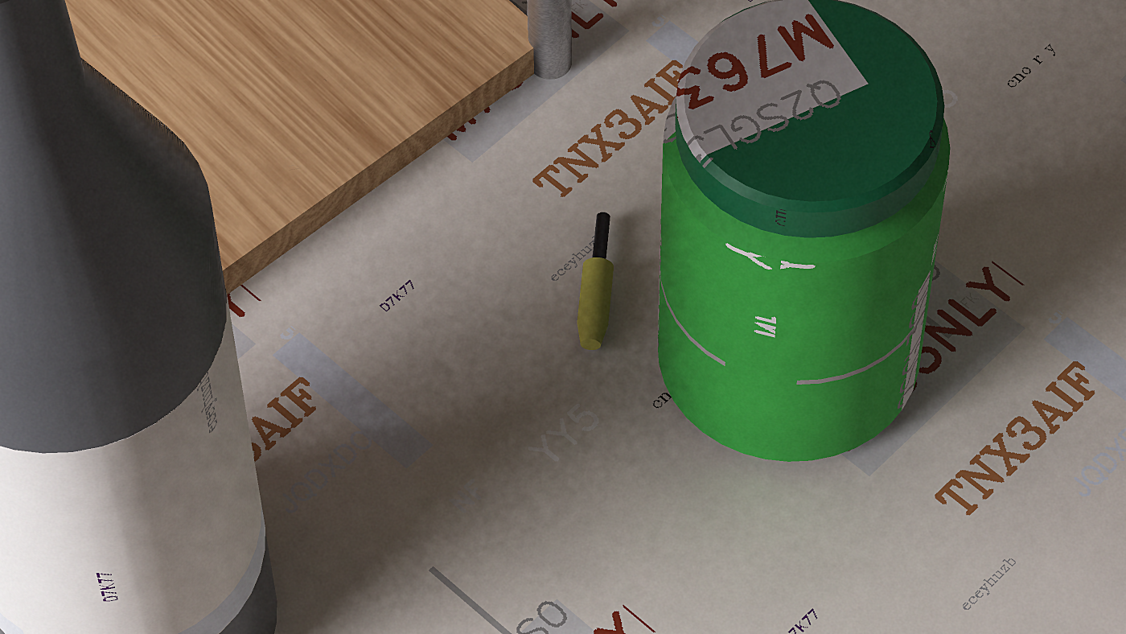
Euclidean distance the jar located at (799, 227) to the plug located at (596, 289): 5.1 in.
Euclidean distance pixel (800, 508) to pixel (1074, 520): 3.0 in.
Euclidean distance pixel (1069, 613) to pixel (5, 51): 14.4 in.
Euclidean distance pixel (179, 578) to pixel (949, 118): 11.7 in.
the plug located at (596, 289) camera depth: 38.4 in.
